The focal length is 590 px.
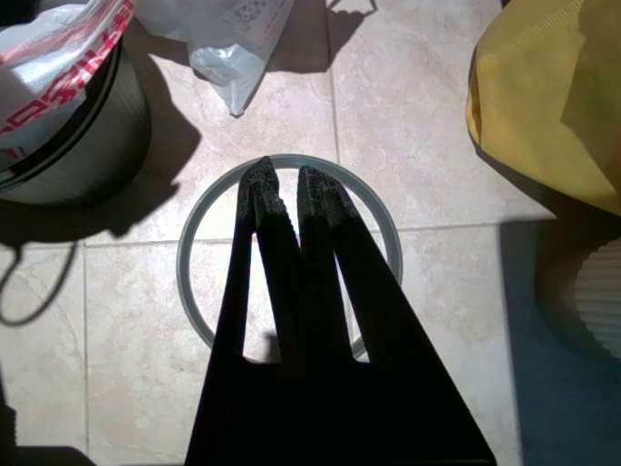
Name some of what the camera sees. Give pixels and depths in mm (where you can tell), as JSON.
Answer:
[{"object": "bin", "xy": [93, 140], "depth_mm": 421}, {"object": "grey hoop", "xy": [201, 240]}, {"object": "big yellow bag", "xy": [582, 77], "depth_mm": 525}]

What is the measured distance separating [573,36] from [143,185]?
45.6 cm

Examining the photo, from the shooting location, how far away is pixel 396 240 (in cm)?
65.2

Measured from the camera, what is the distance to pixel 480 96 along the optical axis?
2.114 ft

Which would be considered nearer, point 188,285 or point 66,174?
point 66,174

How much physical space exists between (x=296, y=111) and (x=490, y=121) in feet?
0.69

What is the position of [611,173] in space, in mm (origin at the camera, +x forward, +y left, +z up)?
(572, -280, 57)

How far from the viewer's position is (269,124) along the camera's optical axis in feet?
2.20

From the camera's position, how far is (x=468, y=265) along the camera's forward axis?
2.226 ft

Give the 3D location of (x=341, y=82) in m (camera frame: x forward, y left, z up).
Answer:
(0.674, -0.034, 0.175)

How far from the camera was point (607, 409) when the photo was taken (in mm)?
648

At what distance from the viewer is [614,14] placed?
1.524ft

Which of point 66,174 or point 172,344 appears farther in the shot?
point 172,344

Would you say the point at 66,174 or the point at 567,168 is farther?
the point at 567,168

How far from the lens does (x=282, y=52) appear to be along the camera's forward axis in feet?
2.21

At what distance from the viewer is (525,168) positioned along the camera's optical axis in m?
0.64

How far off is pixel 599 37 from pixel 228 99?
1.214 feet

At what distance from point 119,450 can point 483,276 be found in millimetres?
444
